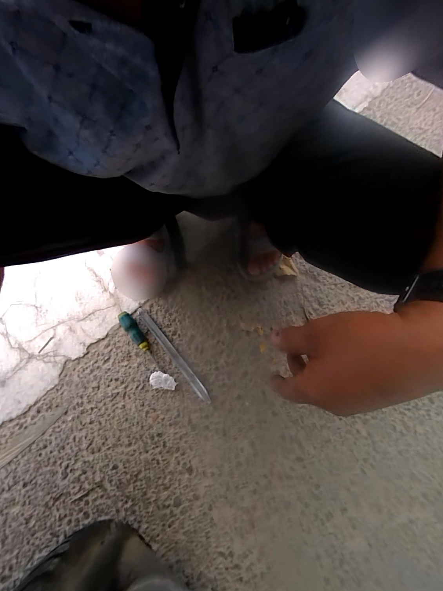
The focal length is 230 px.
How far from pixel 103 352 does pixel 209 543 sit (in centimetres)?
44.5

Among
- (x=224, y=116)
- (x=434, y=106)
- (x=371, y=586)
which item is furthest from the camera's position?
(x=434, y=106)

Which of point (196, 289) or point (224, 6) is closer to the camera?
point (224, 6)

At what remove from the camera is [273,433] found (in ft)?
1.656

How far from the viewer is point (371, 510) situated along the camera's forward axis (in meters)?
0.467

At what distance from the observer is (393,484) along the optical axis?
1.563 feet

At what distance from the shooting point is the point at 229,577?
445 mm

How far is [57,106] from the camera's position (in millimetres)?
160

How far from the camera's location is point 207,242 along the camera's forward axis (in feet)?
1.915

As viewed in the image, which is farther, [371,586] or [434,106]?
[434,106]

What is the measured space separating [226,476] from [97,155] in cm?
58.1

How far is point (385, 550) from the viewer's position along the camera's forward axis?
0.453m

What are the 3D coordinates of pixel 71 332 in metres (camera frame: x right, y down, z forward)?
(-0.360, 0.089, 0.561)

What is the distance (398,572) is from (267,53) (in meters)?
0.797

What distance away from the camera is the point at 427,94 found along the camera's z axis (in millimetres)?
714

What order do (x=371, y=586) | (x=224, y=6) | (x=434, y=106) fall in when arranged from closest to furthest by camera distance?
(x=224, y=6)
(x=371, y=586)
(x=434, y=106)

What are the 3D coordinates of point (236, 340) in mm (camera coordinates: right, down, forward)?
(37, 106, 556)

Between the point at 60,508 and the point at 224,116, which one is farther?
the point at 60,508

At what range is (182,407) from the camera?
51.7 cm

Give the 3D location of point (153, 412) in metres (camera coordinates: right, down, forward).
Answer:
(-0.150, 0.260, 0.519)

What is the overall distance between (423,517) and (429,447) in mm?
129

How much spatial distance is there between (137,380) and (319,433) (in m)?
0.418

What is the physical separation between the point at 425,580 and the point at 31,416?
85.6 cm
